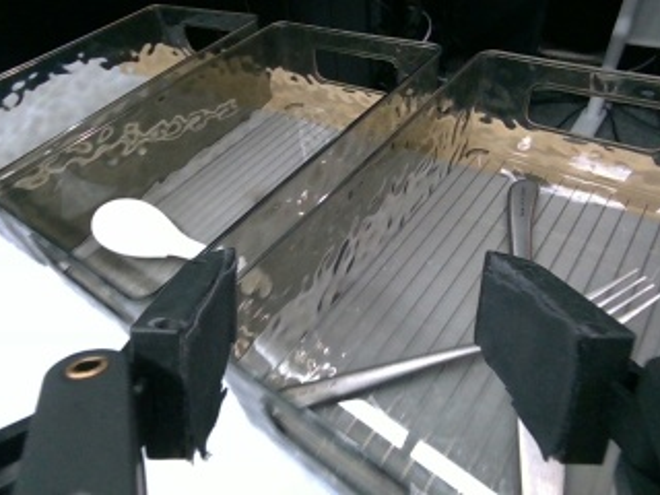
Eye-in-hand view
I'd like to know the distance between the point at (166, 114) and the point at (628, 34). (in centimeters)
~139.9 centimeters
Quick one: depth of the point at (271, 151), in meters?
~0.365 meters
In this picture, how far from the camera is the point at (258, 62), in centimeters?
~38.4 centimeters
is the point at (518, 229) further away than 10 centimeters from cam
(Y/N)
Y
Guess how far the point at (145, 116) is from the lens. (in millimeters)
~319 millimeters
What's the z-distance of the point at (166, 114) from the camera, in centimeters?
~33.2 centimeters
